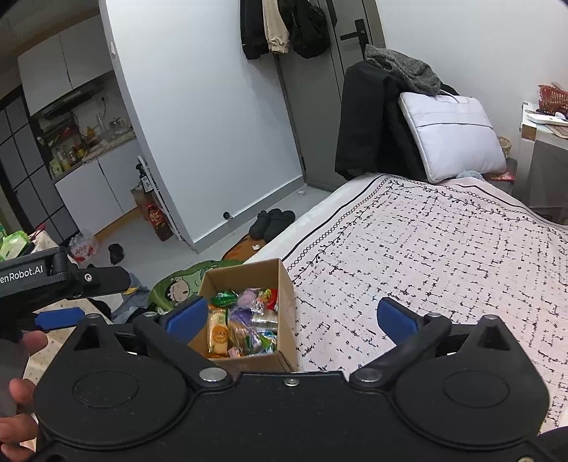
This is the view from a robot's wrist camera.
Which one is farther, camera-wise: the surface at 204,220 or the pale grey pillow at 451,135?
The surface at 204,220.
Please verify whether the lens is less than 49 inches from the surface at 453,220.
Yes.
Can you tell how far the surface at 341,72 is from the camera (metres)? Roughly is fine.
1.15 metres.
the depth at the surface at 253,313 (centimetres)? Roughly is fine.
43 centimetres.
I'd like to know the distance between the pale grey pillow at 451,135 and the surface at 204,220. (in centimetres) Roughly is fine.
131 centimetres.
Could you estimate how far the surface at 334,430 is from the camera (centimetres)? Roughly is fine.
4 centimetres.
